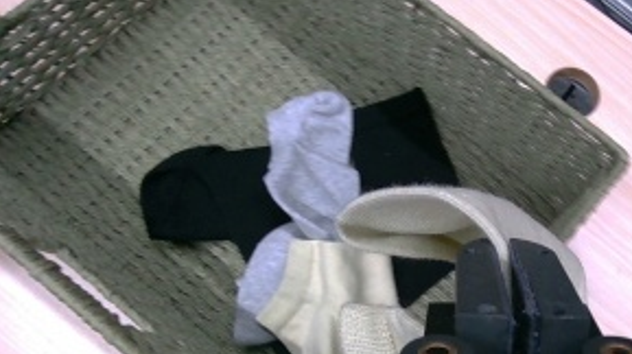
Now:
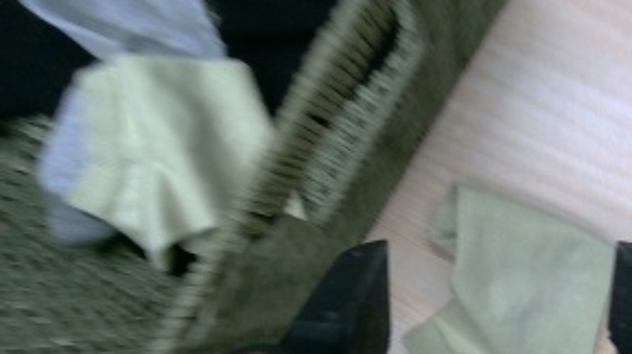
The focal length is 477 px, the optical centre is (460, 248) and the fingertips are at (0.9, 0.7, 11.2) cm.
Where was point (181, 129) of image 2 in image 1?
[350, 290]
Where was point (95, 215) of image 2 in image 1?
[269, 329]
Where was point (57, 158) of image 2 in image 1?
[251, 286]
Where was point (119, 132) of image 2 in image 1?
[306, 283]
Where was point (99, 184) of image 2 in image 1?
[280, 311]
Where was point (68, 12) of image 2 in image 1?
[289, 199]
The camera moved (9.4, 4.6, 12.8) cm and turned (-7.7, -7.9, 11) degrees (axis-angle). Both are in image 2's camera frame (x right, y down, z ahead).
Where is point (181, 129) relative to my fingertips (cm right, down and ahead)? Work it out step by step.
Match in image 1: (350, 290)
Lens distortion: small
Corrected for the turn = (350, 290) rotated by (7.7, 7.9, -11) degrees = (421, 239)
Parallax in x = 421 - 181 = 240 px
Pixels from centre = 421 - 460 = -39 px
Depth = (focal length * move right - pixels from centre * move ahead) / parallax = (477 * 9.4 - (-39) * 12.8) / 240 = (4483.8 - (-499.2)) / 240 = 4983 / 240 = 20.8 cm
Right of the camera ~ -12.3 cm
Down from the camera ~ -5.3 cm
From the fingertips = (right, down, depth) - fingertips = (-12.3, -5.3, 20.8) - (0.9, 0.7, 11.2) = (-13.2, -6.0, 9.6) cm
Would the fingertips close on that exact spot? no
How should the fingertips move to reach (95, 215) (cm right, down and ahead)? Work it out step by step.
Match in image 1: (269, 329)
Lens distortion: small
Corrected for the turn = (269, 329) rotated by (7.7, 7.9, -11) degrees = (356, 289)
Parallax in x = 356 - 95 = 261 px
Pixels from centre = 356 - 460 = -104 px
Depth = (focal length * move right - pixels from centre * move ahead) / parallax = (477 * 9.4 - (-104) * 12.8) / 261 = (4483.8 - (-1331.2)) / 261 = 5815 / 261 = 22.3 cm
Right of the camera ~ -17.3 cm
Down from the camera ~ -1.6 cm
From the fingertips = (right, down, depth) - fingertips = (-17.3, -1.6, 22.3) - (0.9, 0.7, 11.2) = (-18.2, -2.3, 11.1) cm
Would the fingertips close on that exact spot? no
